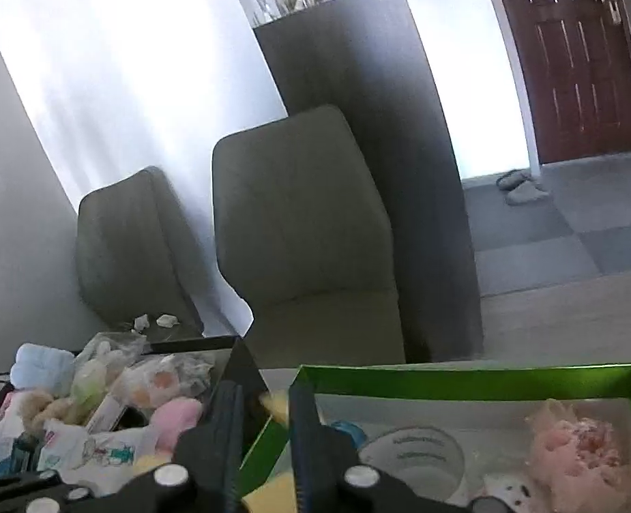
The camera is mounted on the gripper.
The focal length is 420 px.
Q: Is the gap between the camera and the point at (179, 249) smaller than 200 cm? Return a boolean.
A: true
Q: Give the depth of the point at (582, 415) relative to the camera.
A: 23.2 cm
Q: Range to the point at (125, 102)?
A: 109.3 cm
Q: How far would I have to move to get from the point at (473, 44) to the point at (582, 415) in a straight line?
A: 237.9 cm
Q: From the camera, how far is the point at (473, 44)?
A: 207.1 cm
Q: Which has the lower depth value, the point at (528, 214) or the point at (41, 206)?
A: the point at (41, 206)
